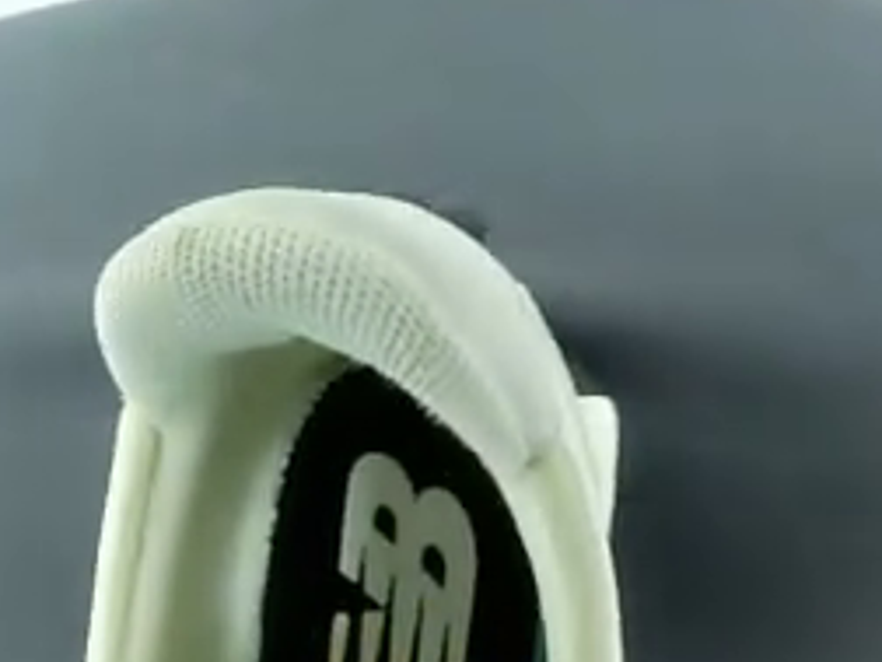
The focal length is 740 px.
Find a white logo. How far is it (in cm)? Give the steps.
Position in the image: (404, 537)
Opposite edges: (341, 571), (473, 584)
Span in the image = sqrt((473 - 341)^2 + (584 - 571)^2) = 133 px
True span: about 2.4 cm
Depth = focal length * true span / span in the image = 740 * 2.4 / 133 = 13.4 cm
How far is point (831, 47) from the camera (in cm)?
17.6
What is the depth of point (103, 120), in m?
0.206
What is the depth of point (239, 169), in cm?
19.6
